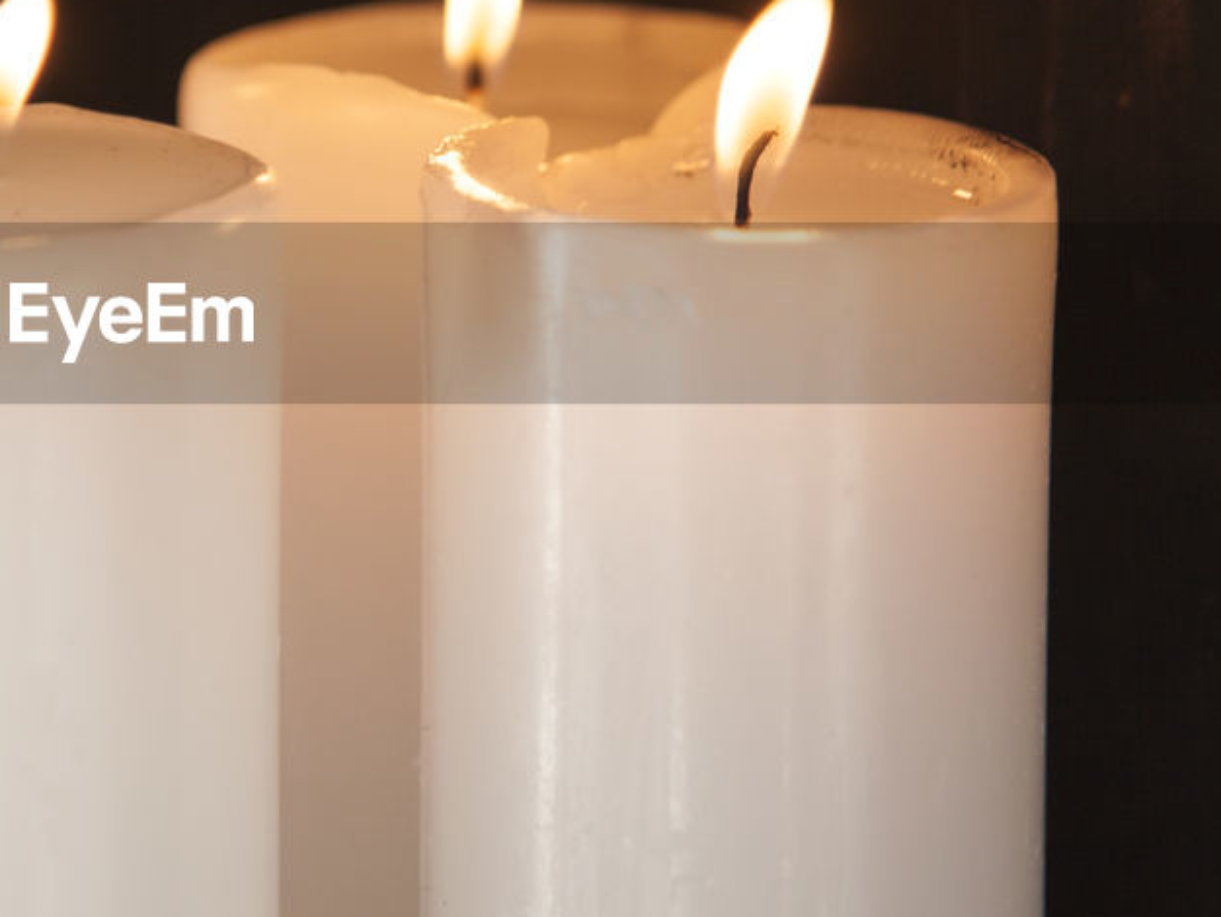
the white pillar candle at x=736, y=635 depth estimate: 18.6 inches
physical length of the candle top rim at x=826, y=139: 2.8 inches
